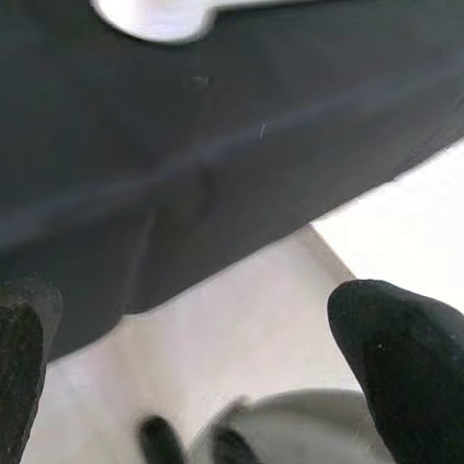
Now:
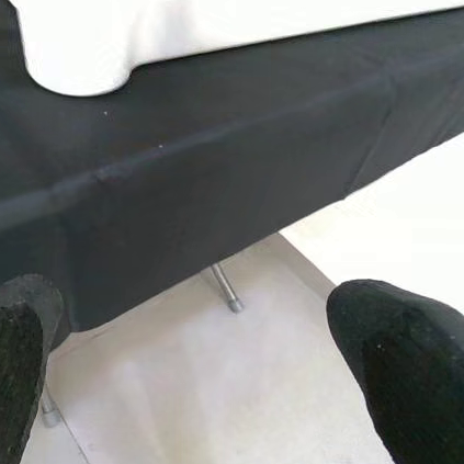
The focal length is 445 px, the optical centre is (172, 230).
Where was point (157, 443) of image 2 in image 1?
[148, 385]
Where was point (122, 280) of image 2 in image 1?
[194, 263]
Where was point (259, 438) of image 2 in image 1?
[245, 384]
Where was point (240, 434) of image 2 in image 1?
[228, 380]
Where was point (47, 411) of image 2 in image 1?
hidden
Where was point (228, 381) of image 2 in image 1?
[219, 329]
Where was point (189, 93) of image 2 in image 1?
[281, 59]
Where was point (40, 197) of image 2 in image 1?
[141, 183]
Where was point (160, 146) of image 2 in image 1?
[261, 124]
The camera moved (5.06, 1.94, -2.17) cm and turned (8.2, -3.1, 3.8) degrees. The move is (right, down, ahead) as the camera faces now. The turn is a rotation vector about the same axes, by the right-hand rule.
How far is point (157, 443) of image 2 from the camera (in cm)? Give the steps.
In image 1: (148, 385)
Lens distortion: small
Corrected for the turn = (148, 385) rotated by (-8.2, 3.1, -3.8) degrees = (185, 461)
Disparity in x = 185 - 157 = 28 px
Pixels from centre = 185 - 172 = 13 px
Depth = (focal length * move right - pixels from centre * move ahead) / disparity = (445 * 5.06 - 13 * (-2.17)) / 28 = (2251.7 - (-28.21)) / 28 = 2279.91 / 28 = 81.4 cm
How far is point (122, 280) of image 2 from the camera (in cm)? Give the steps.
In image 1: (194, 263)
Lens distortion: small
Corrected for the turn = (194, 263) rotated by (-8.2, 3.1, -3.8) degrees = (223, 326)
Disparity in x = 223 - 122 = 101 px
Pixels from centre = 223 - 172 = 51 px
Depth = (focal length * move right - pixels from centre * move ahead) / disparity = (445 * 5.06 - 51 * (-2.17)) / 101 = (2251.7 - (-110.67)) / 101 = 2362.37 / 101 = 23.4 cm
